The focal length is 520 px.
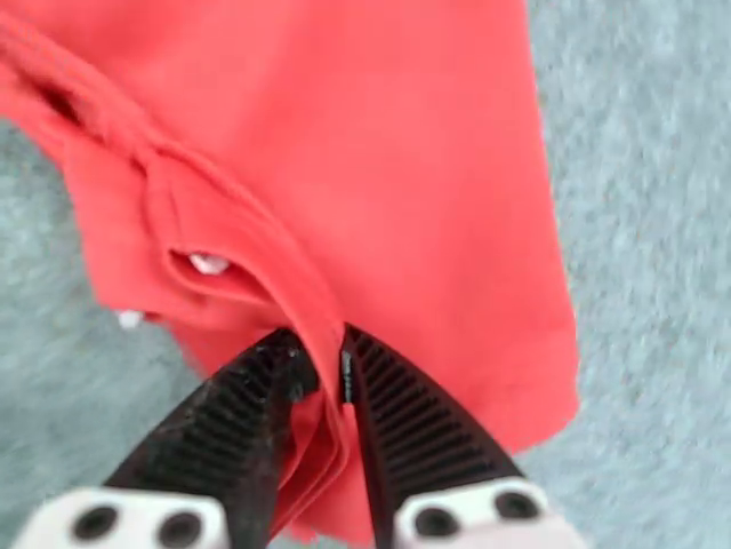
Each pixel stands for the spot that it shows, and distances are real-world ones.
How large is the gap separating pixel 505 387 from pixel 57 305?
0.495 ft

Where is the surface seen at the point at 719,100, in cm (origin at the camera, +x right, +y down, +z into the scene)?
(13.7, -6.4, 19.7)

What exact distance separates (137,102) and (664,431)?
0.899 ft

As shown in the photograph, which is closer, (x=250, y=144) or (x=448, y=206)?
(x=250, y=144)

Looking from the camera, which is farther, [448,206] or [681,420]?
[681,420]

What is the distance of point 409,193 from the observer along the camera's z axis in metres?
0.154

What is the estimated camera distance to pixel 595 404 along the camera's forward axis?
0.237 meters

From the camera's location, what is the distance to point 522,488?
0.079m

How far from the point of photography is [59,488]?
0.172 meters

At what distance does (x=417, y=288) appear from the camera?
16.7 cm

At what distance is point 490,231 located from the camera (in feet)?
0.549

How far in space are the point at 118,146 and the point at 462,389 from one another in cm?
13.4

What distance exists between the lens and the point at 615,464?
0.258m

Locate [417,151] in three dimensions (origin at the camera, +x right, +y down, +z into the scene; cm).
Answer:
(1.7, -3.4, 15.1)

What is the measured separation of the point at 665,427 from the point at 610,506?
0.050 meters

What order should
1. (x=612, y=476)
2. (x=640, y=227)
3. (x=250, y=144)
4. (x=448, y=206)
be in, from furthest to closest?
(x=612, y=476) → (x=640, y=227) → (x=448, y=206) → (x=250, y=144)

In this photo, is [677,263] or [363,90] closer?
[363,90]

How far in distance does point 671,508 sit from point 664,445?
53 millimetres

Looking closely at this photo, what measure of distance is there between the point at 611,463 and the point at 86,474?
232 mm

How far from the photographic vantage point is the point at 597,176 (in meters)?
0.192

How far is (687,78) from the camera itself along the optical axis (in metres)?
0.189

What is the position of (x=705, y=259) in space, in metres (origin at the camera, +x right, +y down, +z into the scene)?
(0.150, -0.004, 0.225)

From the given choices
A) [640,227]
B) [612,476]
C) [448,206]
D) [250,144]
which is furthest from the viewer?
[612,476]
